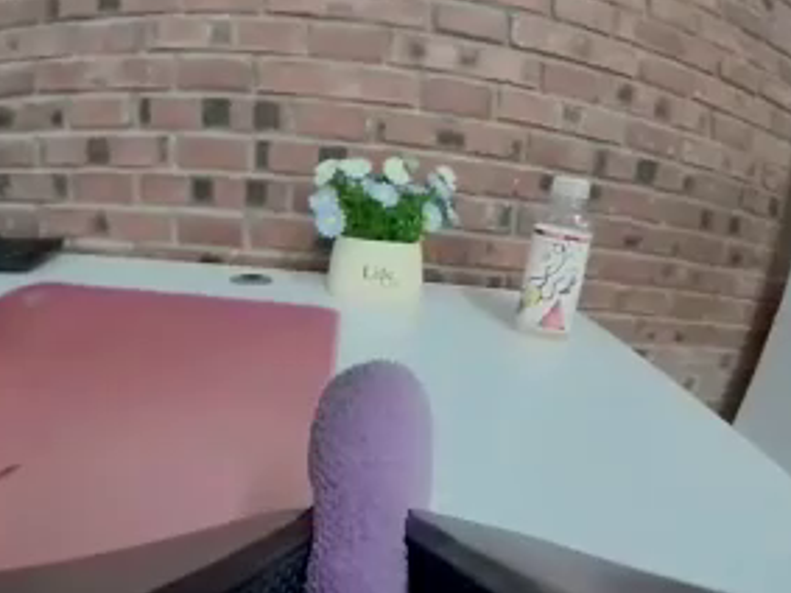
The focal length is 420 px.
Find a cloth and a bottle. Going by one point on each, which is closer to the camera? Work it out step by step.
Cloth: at (359, 535), depth ≈ 8.7 cm
Bottle: at (554, 269), depth ≈ 43.5 cm
Comparison: 8.7 < 43.5
Closer: cloth
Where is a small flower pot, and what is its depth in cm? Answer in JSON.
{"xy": [378, 236], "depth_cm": 51.0}
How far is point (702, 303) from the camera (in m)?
0.743
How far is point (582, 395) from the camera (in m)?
0.343
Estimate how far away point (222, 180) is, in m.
0.611
